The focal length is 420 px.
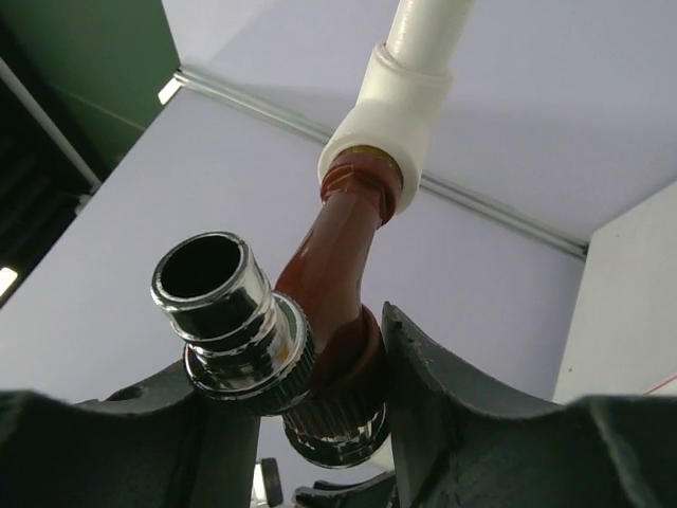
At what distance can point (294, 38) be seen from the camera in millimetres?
727

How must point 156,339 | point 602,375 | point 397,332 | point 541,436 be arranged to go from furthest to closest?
point 156,339
point 602,375
point 397,332
point 541,436

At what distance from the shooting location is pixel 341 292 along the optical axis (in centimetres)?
11.4

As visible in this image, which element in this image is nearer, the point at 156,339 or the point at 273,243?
the point at 156,339

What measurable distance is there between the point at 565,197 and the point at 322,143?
49.8cm

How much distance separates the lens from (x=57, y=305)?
74.8 centimetres

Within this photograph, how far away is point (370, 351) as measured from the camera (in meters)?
0.10

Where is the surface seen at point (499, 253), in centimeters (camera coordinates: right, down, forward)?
(33.3, -0.8, 85.4)

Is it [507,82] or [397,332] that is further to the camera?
[507,82]

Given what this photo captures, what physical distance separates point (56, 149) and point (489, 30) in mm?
2184

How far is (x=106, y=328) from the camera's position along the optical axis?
74.0 centimetres

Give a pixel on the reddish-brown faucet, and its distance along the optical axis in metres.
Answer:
(339, 266), 0.118 metres

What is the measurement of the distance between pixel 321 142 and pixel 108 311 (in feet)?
1.77

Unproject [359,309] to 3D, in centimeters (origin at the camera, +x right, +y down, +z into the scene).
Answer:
(0.6, 1.5, 11.8)

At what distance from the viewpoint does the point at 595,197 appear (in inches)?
28.66

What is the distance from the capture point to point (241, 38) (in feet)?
2.57

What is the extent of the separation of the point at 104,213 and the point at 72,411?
35.79 inches

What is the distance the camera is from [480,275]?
0.83m
